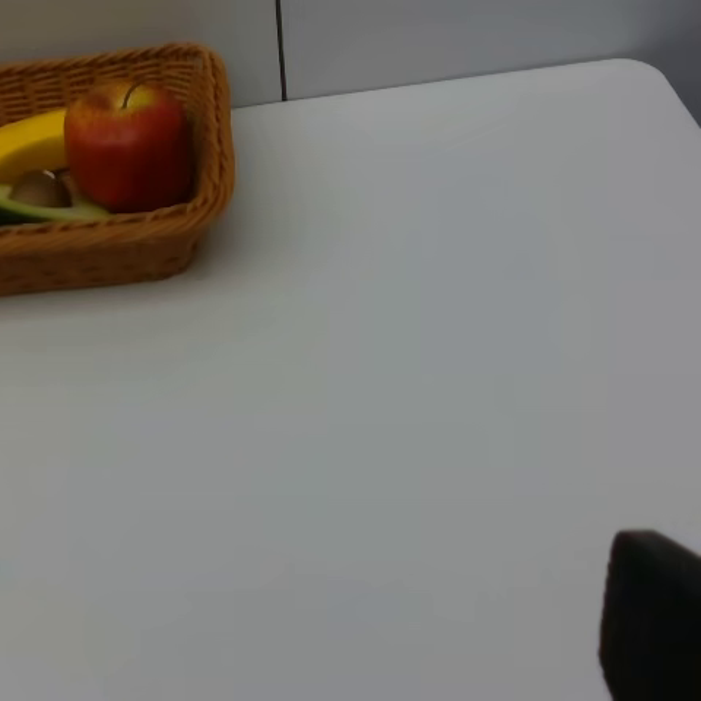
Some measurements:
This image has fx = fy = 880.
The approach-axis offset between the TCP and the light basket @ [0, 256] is 372 millimetres.
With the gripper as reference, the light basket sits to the left.
